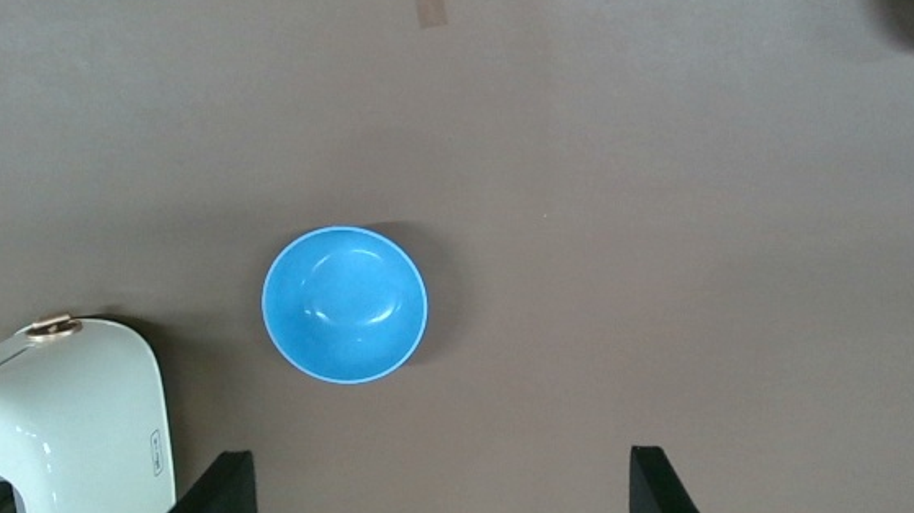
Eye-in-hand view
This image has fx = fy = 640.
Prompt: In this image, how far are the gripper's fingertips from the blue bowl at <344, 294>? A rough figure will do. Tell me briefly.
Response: Distance is 16 inches.

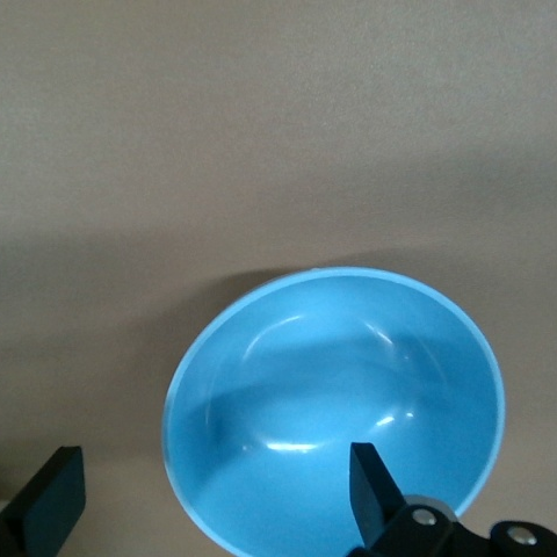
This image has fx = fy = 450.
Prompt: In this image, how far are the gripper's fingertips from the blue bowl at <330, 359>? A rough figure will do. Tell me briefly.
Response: Distance is 3 inches.

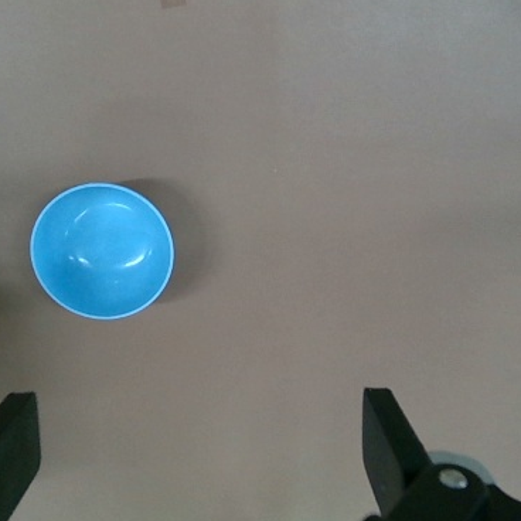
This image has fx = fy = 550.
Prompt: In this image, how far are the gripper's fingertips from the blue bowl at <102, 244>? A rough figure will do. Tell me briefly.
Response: Distance is 16 inches.

